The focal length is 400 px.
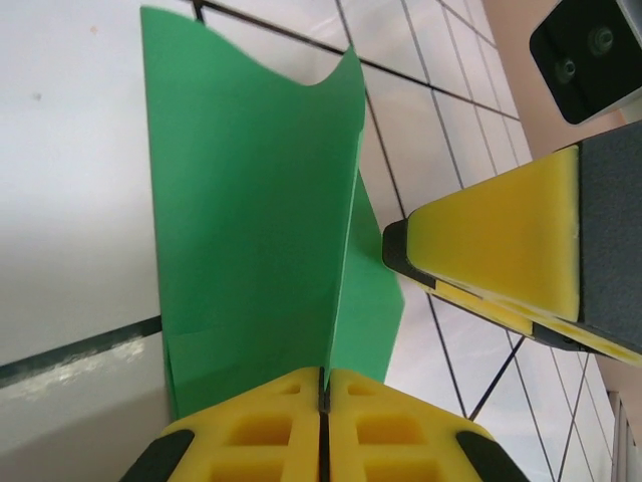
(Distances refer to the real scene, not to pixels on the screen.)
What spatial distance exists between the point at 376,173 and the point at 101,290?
140mm

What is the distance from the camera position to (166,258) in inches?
4.07

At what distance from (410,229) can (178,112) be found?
0.076 m

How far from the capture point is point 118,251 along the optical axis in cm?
9.4

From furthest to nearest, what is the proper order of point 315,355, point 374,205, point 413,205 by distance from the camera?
point 413,205 → point 374,205 → point 315,355

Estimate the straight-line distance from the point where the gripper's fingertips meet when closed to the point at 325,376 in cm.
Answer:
1.2

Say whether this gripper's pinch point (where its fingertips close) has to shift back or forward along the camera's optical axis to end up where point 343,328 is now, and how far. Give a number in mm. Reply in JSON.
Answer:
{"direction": "forward", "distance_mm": 55}

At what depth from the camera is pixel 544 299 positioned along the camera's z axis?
7.8 centimetres

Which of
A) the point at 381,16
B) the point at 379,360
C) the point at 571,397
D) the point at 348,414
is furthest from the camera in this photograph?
the point at 571,397

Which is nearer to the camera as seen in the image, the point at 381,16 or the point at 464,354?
the point at 464,354

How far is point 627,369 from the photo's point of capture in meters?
0.544

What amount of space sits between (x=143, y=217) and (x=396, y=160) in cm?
15.0

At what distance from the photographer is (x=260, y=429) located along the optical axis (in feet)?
0.234

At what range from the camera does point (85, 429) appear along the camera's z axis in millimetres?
81

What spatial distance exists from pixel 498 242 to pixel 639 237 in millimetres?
25

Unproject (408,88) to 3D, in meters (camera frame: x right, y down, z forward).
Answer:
(0.058, -0.100, 0.256)

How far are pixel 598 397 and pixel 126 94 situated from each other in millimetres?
560

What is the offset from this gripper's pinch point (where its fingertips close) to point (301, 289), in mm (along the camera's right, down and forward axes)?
(-7, -19, 39)

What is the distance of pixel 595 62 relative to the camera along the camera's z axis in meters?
0.137

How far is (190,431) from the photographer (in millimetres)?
64

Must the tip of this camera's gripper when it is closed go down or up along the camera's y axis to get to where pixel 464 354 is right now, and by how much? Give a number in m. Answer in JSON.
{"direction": "down", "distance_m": 0.028}

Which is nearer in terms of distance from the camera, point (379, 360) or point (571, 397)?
point (379, 360)

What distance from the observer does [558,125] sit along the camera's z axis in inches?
21.14

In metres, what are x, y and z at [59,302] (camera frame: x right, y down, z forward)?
(-0.055, 0.013, 0.083)

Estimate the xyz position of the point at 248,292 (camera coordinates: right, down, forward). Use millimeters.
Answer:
(-22, 15, 121)

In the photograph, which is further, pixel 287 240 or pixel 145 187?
pixel 287 240
